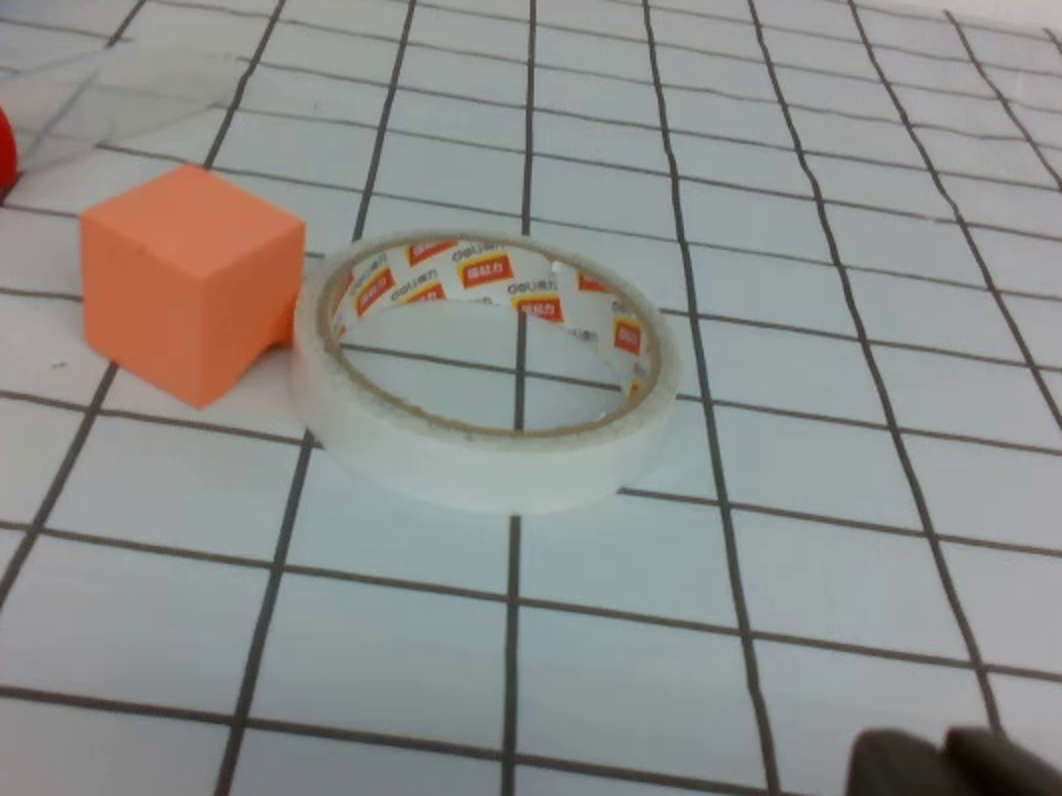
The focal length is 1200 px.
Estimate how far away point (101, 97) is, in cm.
37.9
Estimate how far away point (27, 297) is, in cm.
29.6
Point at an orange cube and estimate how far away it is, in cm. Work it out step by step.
Pixel: (191, 279)
Endpoints: (136, 372), (233, 186)
Size in pixels = √((233 - 136)² + (372 - 186)²) = 210 px
Physical size ≈ 4.8 cm
Distance = focal length · physical size / size in pixels = 1200 · 4.8 / 210 = 27.4 cm
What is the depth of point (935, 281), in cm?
37.1
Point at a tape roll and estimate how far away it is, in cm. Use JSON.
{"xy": [487, 369], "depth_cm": 30.2}
